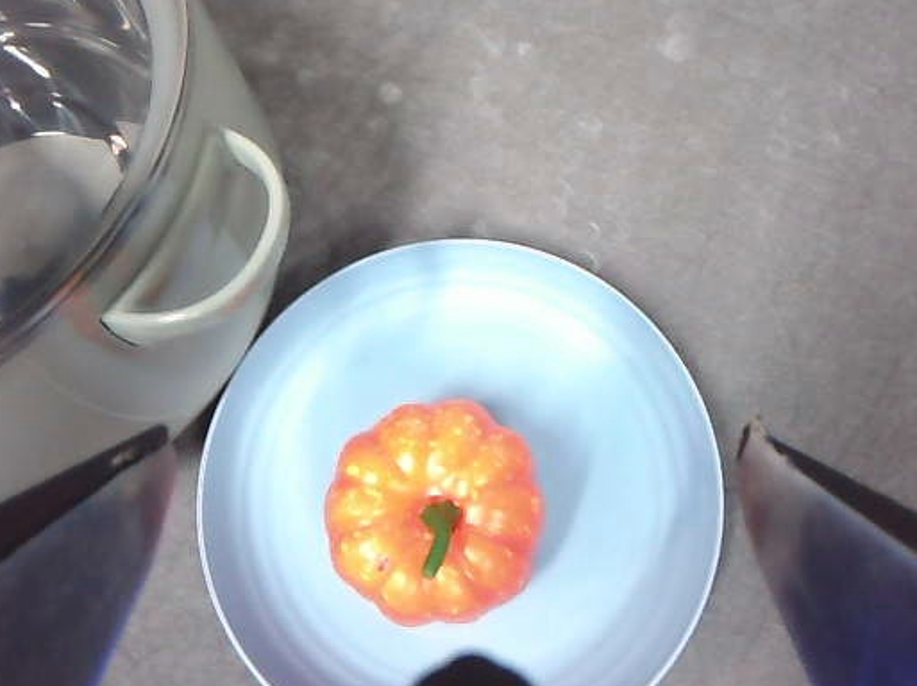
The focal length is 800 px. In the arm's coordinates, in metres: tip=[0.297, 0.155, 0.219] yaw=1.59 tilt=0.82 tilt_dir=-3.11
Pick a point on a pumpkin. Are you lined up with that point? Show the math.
Pumpkin: pixel (431, 511)
Where the gripper would land if lowered vertically: (460, 565)
Gap right in the image ~ -0.010 m
Gap up in the image ~ 0.016 m
Image right, in the arm's axes = (cos(yaw), sin(yaw)) = (cos(1.59), sin(1.59)) = (-0.019, 1.000)
Image up, in the arm's axes = (-sin(yaw), cos(yaw)) = (-1.000, -0.019)
Move = gap right * image right + gap up * image up = -0.010 * (-0.019, 1.000) + 0.016 * (-1.000, -0.019) = (-0.016, -0.010) m
New position = tip + move = (0.297, 0.155) + (-0.016, -0.010) = (0.281, 0.145) m
Length of the move = sqrt((-0.016)**2 + (-0.010)**2) = 0.019 m
Lined up (within 0.02 m)? 0.019 < 0.02, so yes
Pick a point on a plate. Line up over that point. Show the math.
Plate: pixel (588, 368)
Where the gripper would land if lowered vertically: (460, 565)
Gap right in the image ~ 0.054 m
Gap up in the image ~ 0.086 m
Image right, in the arm's axes = (cos(yaw), sin(yaw)) = (cos(1.59), sin(1.59)) = (-0.019, 1.000)
Image up, in the arm's axes = (-sin(yaw), cos(yaw)) = (-1.000, -0.019)
Move = gap right * image right + gap up * image up = 0.054 * (-0.019, 1.000) + 0.086 * (-1.000, -0.019) = (-0.087, 0.052) m
New position = tip + move = (0.297, 0.155) + (-0.087, 0.052) = (0.210, 0.207) m
Length of the move = sqrt((-0.087)**2 + 0.052**2) = 0.101 m
Lined up before the move (within 0.02 m)? 0.101 >= 0.02, so no
